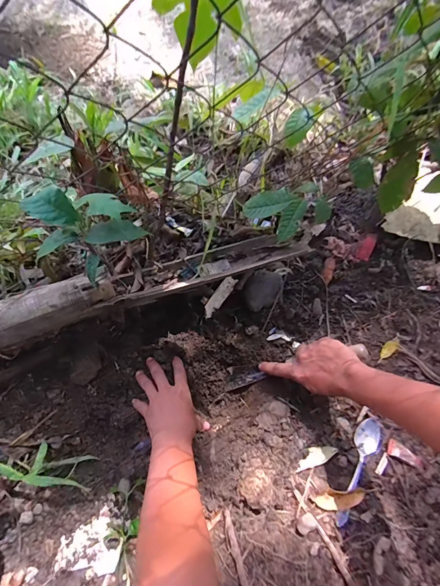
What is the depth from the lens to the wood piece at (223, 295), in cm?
57.7
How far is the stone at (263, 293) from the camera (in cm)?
59.2
